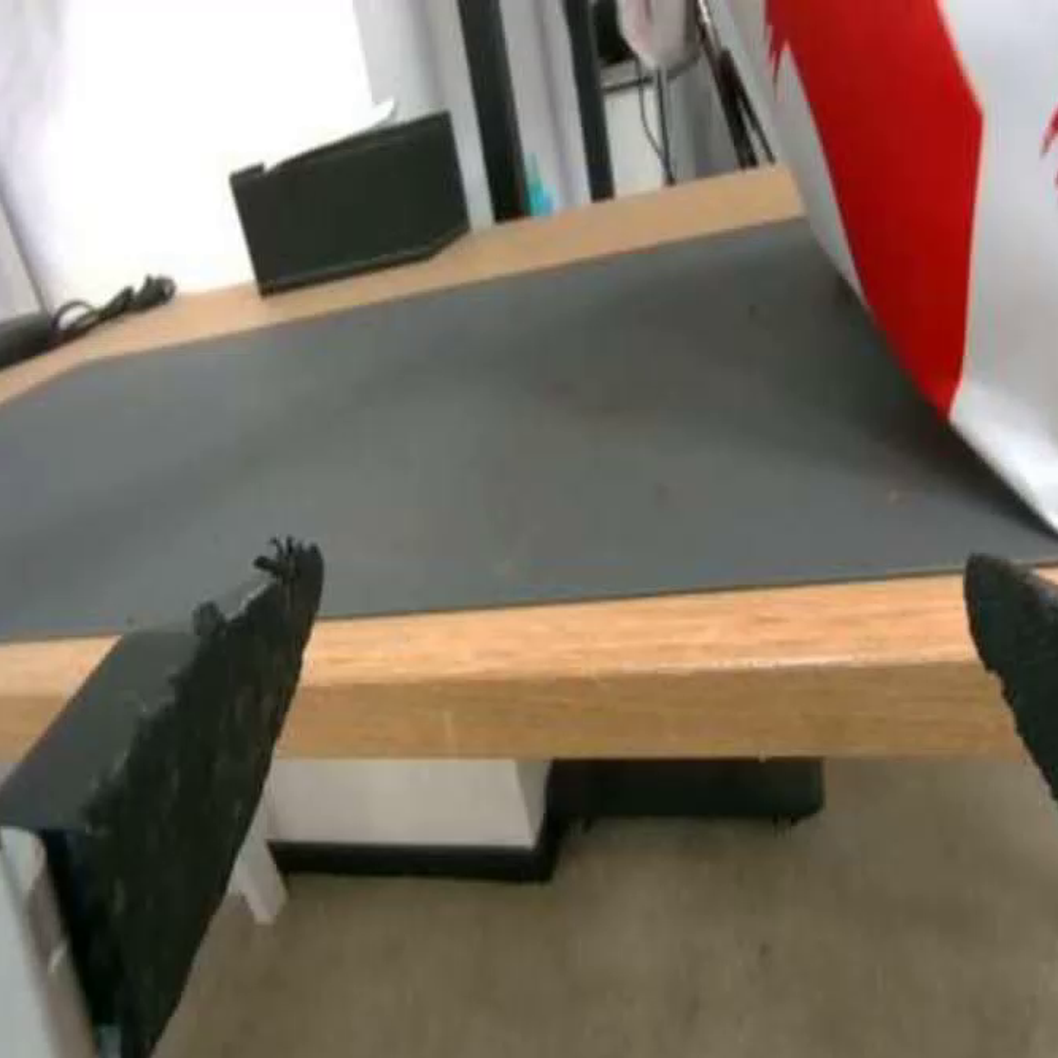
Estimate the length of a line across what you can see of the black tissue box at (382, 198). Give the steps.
Real size ≈ 22.5 cm
Edge pixels: (245, 234), (460, 178)
Size in pixels = √((460 - 245)² + (234 - 178)²) = 222 px
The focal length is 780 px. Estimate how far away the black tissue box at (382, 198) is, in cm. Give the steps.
Distance from the camera = focal length · real size / size in pixels = 780 · 22.5 / 222 = 79.1 cm
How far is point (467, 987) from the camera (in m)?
1.12
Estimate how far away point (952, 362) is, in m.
0.24
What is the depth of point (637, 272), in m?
0.54
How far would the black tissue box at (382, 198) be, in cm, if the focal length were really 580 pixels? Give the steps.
Distance from the camera = focal length · real size / size in pixels = 580 · 22.5 / 222 = 58.8 cm
